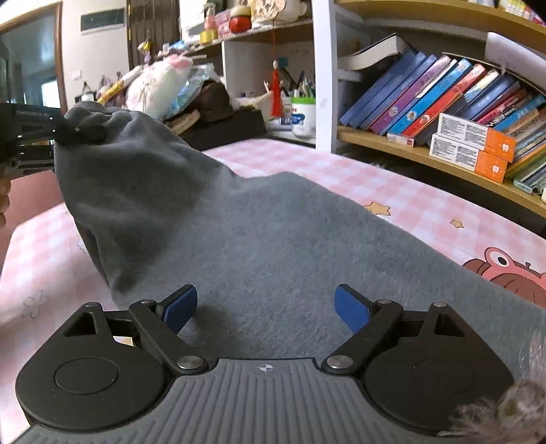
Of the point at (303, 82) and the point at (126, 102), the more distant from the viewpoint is the point at (303, 82).
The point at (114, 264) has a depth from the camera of 167mm.
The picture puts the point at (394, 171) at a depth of 451mm.
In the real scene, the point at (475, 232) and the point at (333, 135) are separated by 328mm, point to point.
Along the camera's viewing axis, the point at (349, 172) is 392mm out.
